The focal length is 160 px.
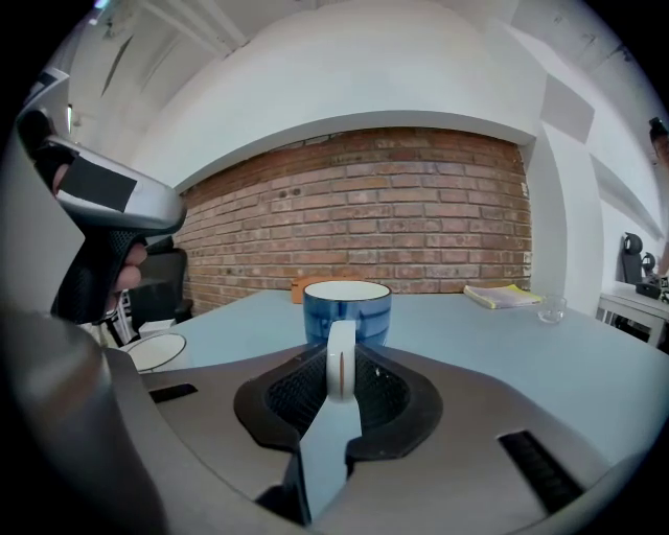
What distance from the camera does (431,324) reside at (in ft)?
1.090

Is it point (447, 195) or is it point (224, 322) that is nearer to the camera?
point (224, 322)

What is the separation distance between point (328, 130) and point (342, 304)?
0.690 meters

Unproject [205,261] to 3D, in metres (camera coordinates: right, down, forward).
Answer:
(-0.862, -0.031, 0.828)

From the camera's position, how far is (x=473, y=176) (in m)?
0.466

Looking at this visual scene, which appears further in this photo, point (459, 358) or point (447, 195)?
point (447, 195)

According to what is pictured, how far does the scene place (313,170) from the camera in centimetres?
61.1

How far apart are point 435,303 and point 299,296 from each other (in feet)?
1.456

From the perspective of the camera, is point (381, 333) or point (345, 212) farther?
point (345, 212)

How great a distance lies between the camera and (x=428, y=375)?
64 millimetres

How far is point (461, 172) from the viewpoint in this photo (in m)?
0.476

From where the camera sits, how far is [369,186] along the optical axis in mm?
569

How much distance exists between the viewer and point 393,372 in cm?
6.7

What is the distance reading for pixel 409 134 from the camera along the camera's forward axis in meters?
0.501

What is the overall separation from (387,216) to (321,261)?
1.034 ft

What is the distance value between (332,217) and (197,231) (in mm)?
950

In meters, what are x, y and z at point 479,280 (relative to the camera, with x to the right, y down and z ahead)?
(0.549, 0.055, 0.506)
